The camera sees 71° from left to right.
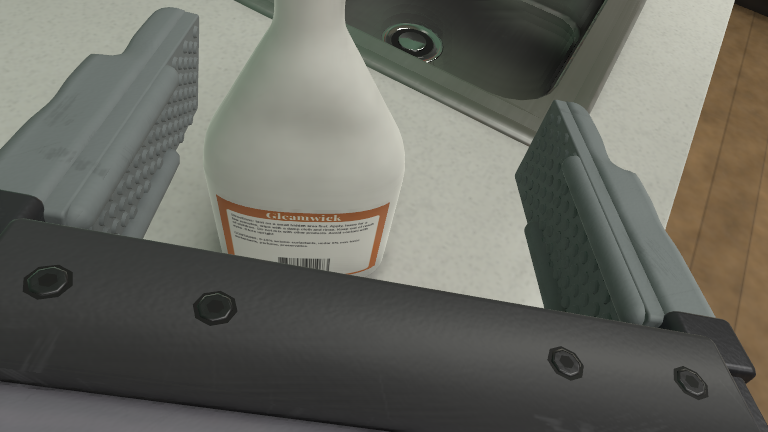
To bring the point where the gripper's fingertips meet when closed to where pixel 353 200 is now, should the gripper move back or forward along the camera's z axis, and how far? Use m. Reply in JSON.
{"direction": "forward", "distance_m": 0.123}

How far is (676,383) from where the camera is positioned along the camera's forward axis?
0.229ft

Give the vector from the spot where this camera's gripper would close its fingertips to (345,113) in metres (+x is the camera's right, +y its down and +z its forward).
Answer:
(-0.014, -0.013, 0.085)

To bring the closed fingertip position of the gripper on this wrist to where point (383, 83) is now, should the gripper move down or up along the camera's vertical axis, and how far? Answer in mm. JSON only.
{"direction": "up", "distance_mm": 84}

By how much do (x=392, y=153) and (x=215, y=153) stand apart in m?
0.085

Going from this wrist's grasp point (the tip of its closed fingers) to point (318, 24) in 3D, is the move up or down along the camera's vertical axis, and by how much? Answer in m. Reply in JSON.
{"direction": "up", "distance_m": 0.041}

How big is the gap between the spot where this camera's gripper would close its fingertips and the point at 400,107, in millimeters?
311

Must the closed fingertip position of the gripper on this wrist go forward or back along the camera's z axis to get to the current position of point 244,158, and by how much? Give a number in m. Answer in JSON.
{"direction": "forward", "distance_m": 0.101}

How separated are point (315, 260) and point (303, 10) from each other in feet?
0.518

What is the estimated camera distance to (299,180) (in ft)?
0.849

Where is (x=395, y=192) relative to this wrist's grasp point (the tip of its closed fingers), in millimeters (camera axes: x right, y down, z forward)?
(9, 19, 137)

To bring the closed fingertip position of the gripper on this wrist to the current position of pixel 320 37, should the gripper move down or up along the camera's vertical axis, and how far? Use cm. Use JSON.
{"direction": "up", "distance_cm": 3.8}

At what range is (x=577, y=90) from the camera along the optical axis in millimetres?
495

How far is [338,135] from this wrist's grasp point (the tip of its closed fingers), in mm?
96

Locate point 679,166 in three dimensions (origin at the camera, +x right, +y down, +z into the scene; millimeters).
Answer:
(252, -42, 459)

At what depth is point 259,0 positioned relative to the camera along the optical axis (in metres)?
0.505

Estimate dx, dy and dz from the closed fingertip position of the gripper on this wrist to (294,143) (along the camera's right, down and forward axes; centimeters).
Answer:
(-3.8, -0.2, 9.5)

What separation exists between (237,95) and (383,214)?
0.101 meters

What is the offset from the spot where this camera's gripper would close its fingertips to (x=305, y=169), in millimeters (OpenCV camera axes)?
(-34, 10, 104)

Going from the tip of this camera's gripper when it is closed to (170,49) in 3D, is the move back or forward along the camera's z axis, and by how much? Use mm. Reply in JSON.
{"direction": "back", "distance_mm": 32}
